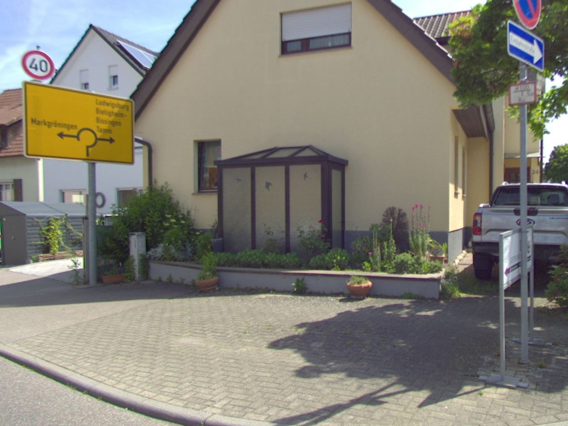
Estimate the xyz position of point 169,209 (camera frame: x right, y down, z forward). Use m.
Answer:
(-2.78, -0.07, 12.18)

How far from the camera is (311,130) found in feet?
35.6

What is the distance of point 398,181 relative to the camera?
9.98 metres

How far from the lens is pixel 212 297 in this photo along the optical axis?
340 inches

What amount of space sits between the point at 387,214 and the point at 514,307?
3390 millimetres

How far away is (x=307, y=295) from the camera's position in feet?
26.8

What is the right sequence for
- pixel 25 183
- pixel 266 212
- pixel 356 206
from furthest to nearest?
pixel 25 183
pixel 266 212
pixel 356 206

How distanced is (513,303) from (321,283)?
310cm

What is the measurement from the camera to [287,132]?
438 inches

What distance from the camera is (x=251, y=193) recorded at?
10.6 meters

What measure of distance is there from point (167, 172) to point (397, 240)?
638 centimetres

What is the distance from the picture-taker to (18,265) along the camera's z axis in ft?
53.7

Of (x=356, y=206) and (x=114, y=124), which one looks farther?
(x=114, y=124)

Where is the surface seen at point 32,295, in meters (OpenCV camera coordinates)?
(-5.23, 1.69, 10.69)

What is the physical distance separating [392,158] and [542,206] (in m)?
3.14

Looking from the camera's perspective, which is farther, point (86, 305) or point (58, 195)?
point (58, 195)

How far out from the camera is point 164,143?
12.6m

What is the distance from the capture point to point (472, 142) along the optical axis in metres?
13.4

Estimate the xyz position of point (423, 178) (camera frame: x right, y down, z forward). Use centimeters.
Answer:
(293, -71, 977)

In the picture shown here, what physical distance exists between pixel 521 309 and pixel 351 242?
459cm

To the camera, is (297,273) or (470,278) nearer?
(297,273)

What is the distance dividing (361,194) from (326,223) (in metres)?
1.02

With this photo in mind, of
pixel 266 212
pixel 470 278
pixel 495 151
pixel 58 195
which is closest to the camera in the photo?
pixel 470 278
